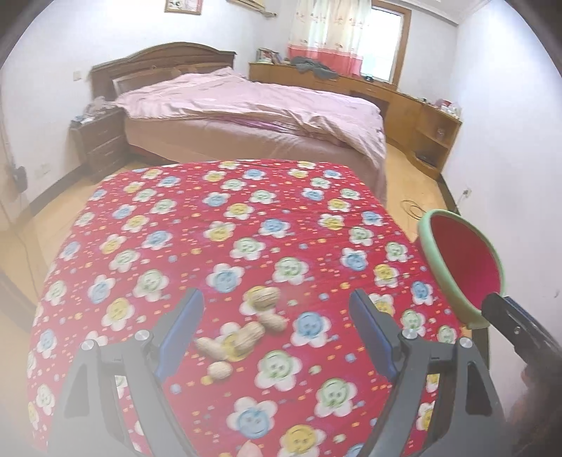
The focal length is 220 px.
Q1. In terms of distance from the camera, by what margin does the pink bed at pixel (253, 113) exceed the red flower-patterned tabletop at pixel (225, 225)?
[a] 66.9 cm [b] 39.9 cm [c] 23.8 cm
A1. [a]

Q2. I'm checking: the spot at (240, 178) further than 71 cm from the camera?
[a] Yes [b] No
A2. [b]

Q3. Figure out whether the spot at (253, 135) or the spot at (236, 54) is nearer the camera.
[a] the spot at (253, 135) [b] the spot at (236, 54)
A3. [a]

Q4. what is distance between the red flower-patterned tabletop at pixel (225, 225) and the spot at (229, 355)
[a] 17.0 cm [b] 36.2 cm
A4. [a]

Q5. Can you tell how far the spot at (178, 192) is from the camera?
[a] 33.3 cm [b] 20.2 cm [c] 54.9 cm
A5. [a]

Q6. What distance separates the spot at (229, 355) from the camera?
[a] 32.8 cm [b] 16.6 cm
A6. [b]

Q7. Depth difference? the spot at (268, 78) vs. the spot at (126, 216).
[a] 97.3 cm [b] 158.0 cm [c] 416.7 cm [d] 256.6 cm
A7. [d]

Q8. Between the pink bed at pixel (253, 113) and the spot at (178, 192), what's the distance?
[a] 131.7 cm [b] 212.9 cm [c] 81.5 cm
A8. [c]

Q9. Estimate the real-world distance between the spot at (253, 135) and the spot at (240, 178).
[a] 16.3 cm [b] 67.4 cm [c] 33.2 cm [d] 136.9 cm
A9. [b]

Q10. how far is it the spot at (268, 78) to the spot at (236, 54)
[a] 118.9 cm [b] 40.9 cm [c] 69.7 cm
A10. [c]

